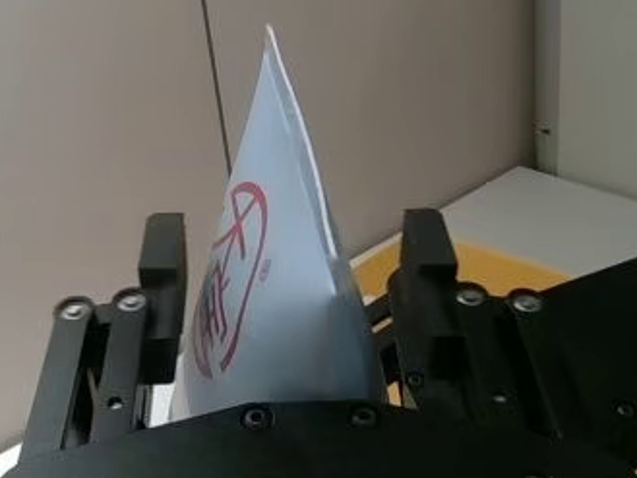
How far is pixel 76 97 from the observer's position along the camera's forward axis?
1.791 ft

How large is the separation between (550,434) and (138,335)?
79 millimetres

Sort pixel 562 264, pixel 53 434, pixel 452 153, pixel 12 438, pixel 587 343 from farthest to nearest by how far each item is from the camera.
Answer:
pixel 452 153 → pixel 562 264 → pixel 12 438 → pixel 587 343 → pixel 53 434

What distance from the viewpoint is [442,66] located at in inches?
32.61

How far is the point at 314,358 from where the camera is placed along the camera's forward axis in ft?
0.496

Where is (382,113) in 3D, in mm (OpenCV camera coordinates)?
(66, -132, 790)

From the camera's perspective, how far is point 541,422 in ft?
0.475

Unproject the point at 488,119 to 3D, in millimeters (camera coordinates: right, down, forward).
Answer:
(206, -147, 930)

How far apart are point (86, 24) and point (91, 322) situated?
1.397ft

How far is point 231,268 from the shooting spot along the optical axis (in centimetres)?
16.0

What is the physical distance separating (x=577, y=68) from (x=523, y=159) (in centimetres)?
16.5

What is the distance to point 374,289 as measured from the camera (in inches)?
23.77

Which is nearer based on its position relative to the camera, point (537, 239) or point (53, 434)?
point (53, 434)

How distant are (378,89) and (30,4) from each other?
1.245 feet

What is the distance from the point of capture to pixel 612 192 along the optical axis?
0.929 meters

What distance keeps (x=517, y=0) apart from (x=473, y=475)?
0.836 m

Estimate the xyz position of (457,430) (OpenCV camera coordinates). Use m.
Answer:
(0.023, 0.031, 0.132)

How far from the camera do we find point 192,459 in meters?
0.123

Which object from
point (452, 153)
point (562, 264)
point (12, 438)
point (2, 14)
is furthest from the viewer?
point (452, 153)

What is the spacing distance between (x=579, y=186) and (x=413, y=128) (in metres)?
0.248

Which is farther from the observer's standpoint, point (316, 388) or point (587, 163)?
point (587, 163)

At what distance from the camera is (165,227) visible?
0.581 feet
